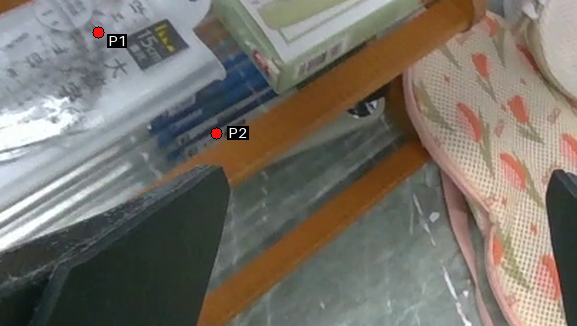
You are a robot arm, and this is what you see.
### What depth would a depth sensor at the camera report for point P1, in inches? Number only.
11.6

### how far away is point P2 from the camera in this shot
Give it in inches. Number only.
11.8

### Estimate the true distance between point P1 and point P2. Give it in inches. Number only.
2.7

